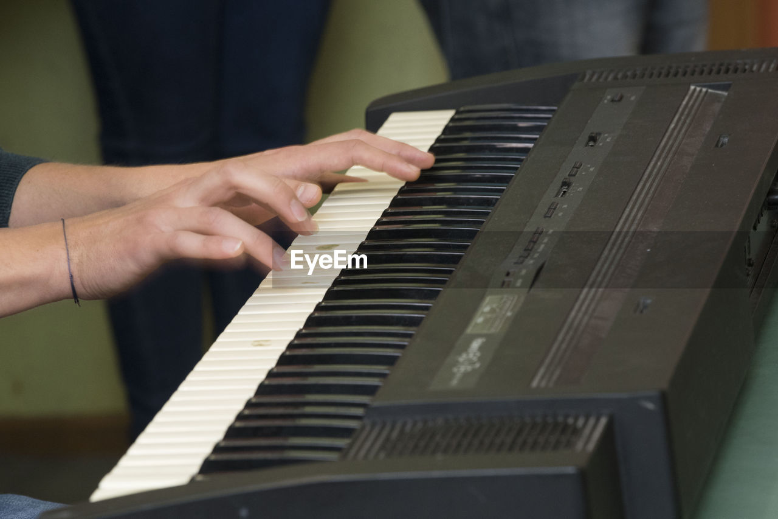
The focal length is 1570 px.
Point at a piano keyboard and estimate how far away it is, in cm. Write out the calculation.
Pixel: (333, 308)
Endpoints: (107, 498), (520, 108)
Size in pixels = √((520 - 107)² + (498 - 108)²) = 568 px
True size ≈ 37.8 cm
Depth = focal length × true size / size in pixels = 1570 × 37.8 / 568 = 104.5 cm
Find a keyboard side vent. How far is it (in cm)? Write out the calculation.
Pixel: (474, 435)
Endpoints: (350, 445), (605, 426)
Size in pixels = √((605 - 350)² + (445 - 426)²) = 256 px
True size ≈ 14.1 cm
Depth = focal length × true size / size in pixels = 1570 × 14.1 / 256 = 86.5 cm
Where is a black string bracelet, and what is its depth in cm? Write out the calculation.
Pixel: (68, 266)
Endpoints: (61, 218), (76, 304)
Size in pixels = √((76 - 61)² + (304 - 218)²) = 87 px
True size ≈ 6.9 cm
Depth = focal length × true size / size in pixels = 1570 × 6.9 / 87 = 124.5 cm
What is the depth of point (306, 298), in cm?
108.2
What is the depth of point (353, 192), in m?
1.252
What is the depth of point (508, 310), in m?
0.973
